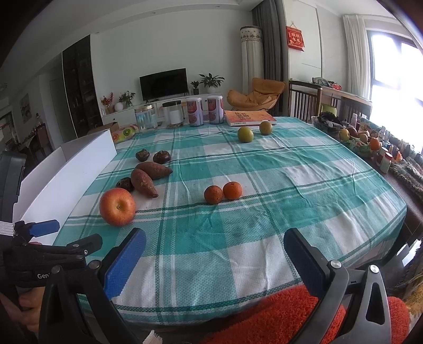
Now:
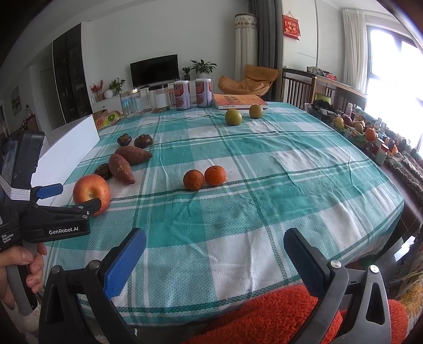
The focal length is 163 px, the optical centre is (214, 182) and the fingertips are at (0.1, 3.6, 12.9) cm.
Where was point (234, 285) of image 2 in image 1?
[252, 284]
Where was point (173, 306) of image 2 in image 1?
[198, 304]
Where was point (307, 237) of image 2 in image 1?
[314, 242]
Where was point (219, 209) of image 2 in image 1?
[237, 220]
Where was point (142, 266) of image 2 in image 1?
[169, 270]
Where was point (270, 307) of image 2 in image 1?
[284, 302]
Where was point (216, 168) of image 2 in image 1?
[233, 184]
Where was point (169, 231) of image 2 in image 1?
[193, 240]
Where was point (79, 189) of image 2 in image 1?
[107, 201]
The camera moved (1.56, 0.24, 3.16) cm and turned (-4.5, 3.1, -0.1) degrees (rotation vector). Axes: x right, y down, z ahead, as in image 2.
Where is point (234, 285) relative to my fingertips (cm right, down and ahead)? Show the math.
Match in image 1: (252, 284)
Lens distortion: too large to triangulate
Depth by eye ≈ 14.6 cm
Right of the camera ≈ 2.1 cm
Down from the camera ≈ 10.8 cm
Offset = (right, down, depth) − fingertips = (2.1, 10.8, 14.6) − (0.1, 3.6, 12.9) = (2.0, 7.2, 1.7) cm
Would closing now pinch that exact spot? no
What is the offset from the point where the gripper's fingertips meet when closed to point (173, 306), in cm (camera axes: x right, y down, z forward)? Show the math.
Match in image 1: (198, 304)
Lens distortion: too large to triangulate
Depth by eye ≈ 12.8 cm
Right of the camera ≈ -4.2 cm
Down from the camera ≈ 12.8 cm
Offset = (right, down, depth) − fingertips = (-4.2, 12.8, 12.8) − (0.1, 3.6, 12.9) = (-4.3, 9.2, -0.1) cm
Would closing now pinch that exact spot? no
